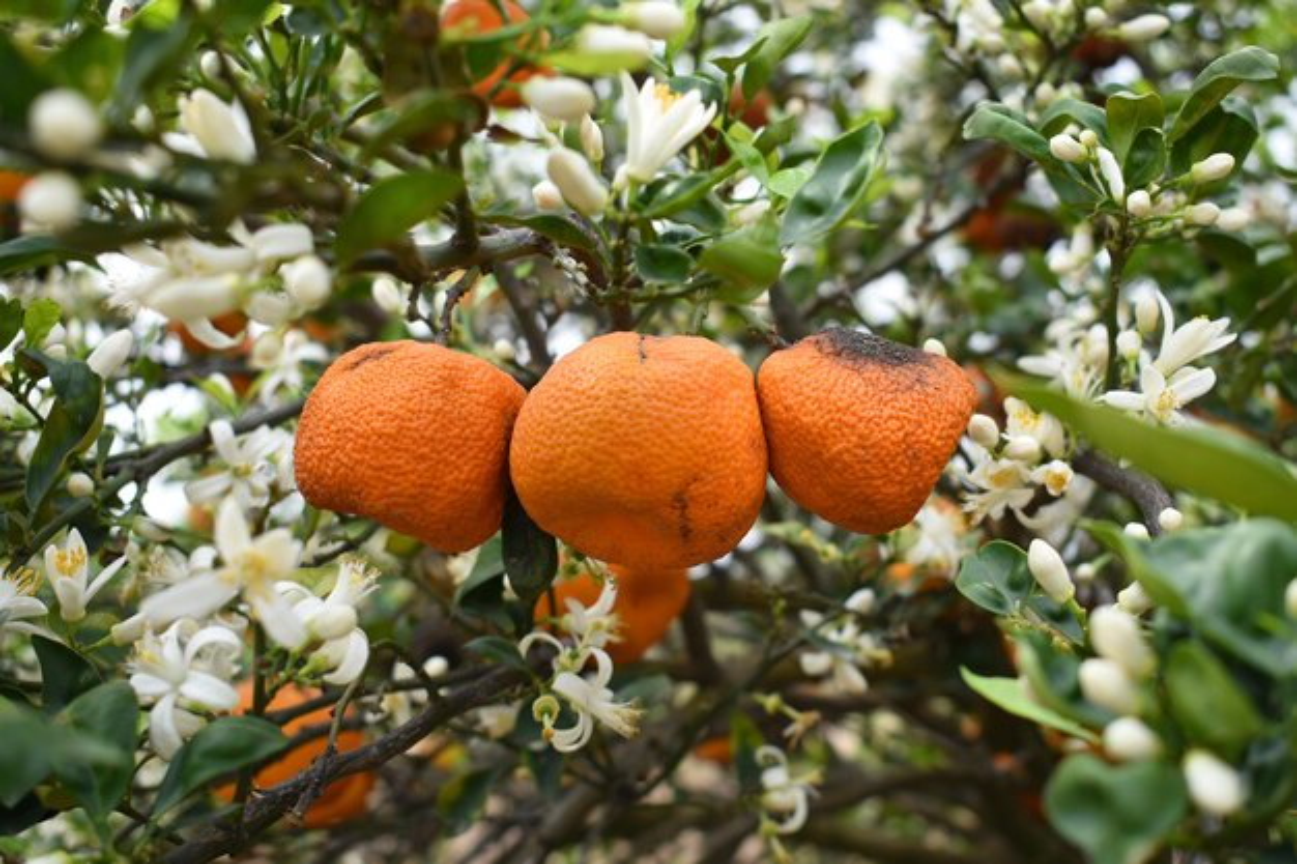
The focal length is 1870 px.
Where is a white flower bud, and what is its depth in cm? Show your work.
Pixel: (197, 297)
Endpoints: (146, 303), (239, 291)
Size in pixels = sqrt((239 - 146)**2 + (303 - 291)**2) = 94 px
True size ~ 2.3 cm
Distance from the camera = focal length * true size / size in pixels = 1870 * 2.3 / 94 = 45.8 cm
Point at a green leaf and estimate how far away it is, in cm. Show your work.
Pixel: (65, 425)
Endpoints: (32, 510), (88, 367)
Size in pixels = sqrt((88 - 32)**2 + (510 - 367)**2) = 154 px
True size ~ 4.7 cm
Distance from the camera = focal length * true size / size in pixels = 1870 * 4.7 / 154 = 57.1 cm
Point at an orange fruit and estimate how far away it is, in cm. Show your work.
Pixel: (643, 450)
Endpoints: (512, 444), (765, 456)
Size in pixels = sqrt((765 - 512)**2 + (456 - 444)**2) = 253 px
True size ~ 6.8 cm
Distance from the camera = focal length * true size / size in pixels = 1870 * 6.8 / 253 = 50.3 cm
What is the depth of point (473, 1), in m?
0.724
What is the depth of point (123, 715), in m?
0.492
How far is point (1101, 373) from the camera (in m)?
0.648
